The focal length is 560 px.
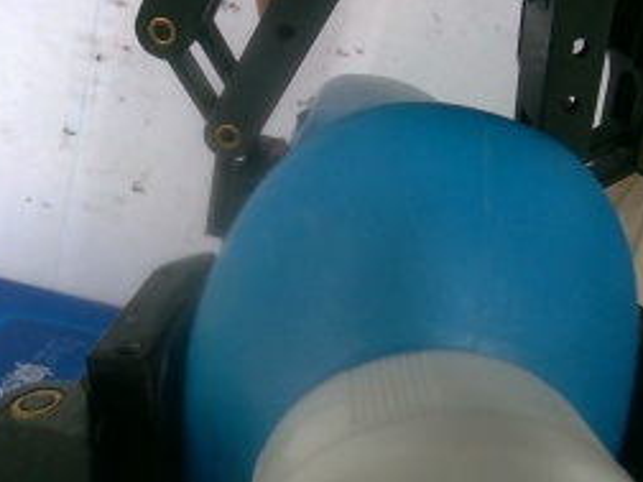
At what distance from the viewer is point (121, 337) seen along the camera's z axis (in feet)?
0.25

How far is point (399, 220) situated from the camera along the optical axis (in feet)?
0.23

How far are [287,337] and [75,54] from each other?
306 millimetres

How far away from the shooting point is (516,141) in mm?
75

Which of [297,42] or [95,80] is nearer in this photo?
[297,42]

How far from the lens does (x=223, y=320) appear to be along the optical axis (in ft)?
0.24

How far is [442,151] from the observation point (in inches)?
2.83

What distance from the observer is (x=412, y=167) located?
7.1 centimetres

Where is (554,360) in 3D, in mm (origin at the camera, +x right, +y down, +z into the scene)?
(29, 15, 68)

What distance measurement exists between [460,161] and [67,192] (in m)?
0.32

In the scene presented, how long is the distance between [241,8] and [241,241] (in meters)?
0.27

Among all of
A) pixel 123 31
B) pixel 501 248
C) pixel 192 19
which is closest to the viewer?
pixel 501 248

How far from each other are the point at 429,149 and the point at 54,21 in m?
0.31

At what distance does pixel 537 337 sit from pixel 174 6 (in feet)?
0.24

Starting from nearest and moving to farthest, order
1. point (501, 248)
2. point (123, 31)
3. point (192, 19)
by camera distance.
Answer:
point (501, 248) → point (192, 19) → point (123, 31)

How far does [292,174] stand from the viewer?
7.4 cm

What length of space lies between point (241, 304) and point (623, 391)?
53mm

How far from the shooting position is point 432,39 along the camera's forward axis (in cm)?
32.0

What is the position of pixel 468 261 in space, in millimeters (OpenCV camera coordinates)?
(18, 3, 67)

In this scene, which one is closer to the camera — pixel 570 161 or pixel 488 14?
pixel 570 161

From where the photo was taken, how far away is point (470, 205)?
0.228 ft

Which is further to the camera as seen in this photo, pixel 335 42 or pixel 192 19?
pixel 335 42

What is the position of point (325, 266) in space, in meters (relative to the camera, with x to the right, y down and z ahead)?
(0.000, 0.003, 0.069)
